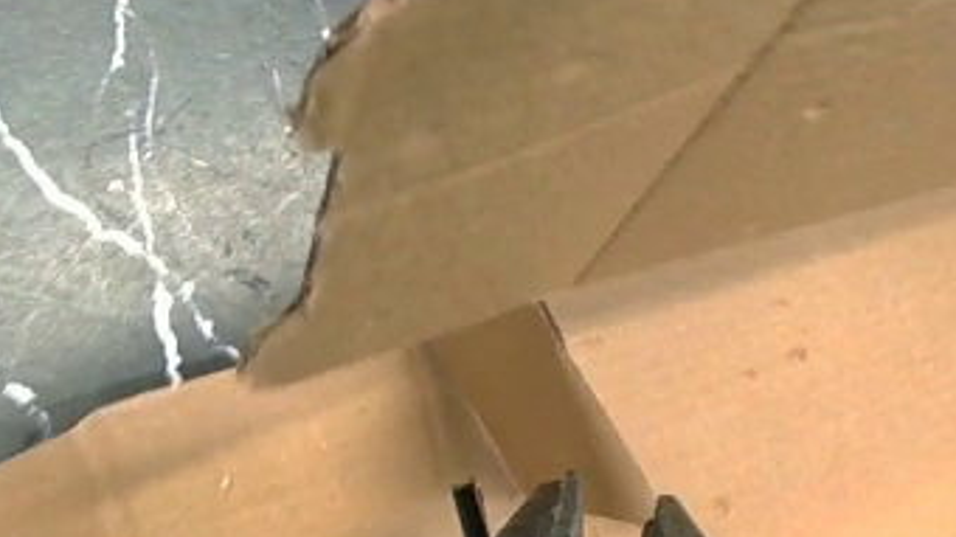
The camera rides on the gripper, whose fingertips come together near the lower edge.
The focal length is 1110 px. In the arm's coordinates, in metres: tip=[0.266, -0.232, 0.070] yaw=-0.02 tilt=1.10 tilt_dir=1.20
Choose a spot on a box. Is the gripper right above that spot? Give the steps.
Box: at (769, 189)
Going straight down, the gripper lands at: (463, 516)
Error right in the picture ≈ 0.004 m
Error up in the picture ≈ 0.040 m
Picture right, in the arm's axes = (cos(yaw), sin(yaw)) = (cos(-0.02), sin(-0.02)) = (1.000, -0.020)
Picture up, in the arm's axes = (-sin(yaw), cos(yaw)) = (0.020, 1.000)
Move = error right × picture right + error up × picture up = 0.004 × (1.000, -0.020) + 0.040 × (0.020, 1.000) = (0.005, 0.040) m
Target = tip + move = (0.266, -0.232) + (0.005, 0.040) = (0.271, -0.192) m
Distance to move = √(0.005² + 0.040²) = 0.040 m
Lined up (within 0.02 m)? 0.040 ≥ 0.02, so no
